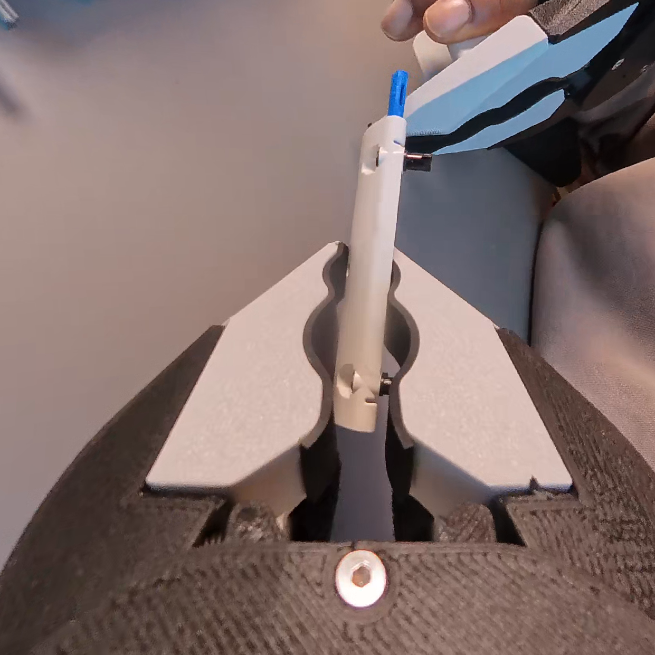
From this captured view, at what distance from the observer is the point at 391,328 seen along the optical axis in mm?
106

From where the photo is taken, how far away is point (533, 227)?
0.316 m

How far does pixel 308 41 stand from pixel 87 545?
8.16 inches

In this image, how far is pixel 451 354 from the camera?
0.088 metres

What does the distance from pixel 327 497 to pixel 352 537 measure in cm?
1.8

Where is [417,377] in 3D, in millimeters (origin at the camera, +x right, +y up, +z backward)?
(18, -9, -83)

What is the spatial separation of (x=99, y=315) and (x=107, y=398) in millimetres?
22

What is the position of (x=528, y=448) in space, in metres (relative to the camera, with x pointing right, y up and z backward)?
(0.034, -0.020, -0.069)

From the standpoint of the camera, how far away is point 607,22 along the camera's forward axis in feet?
0.433

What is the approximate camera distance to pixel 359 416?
0.362 feet

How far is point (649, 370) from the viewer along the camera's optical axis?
0.730ft

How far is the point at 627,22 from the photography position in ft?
0.460

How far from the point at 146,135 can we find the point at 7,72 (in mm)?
35

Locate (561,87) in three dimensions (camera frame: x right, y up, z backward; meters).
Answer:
(0.102, 0.104, -0.166)

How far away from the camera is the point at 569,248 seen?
0.279 metres

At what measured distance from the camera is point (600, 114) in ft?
1.032
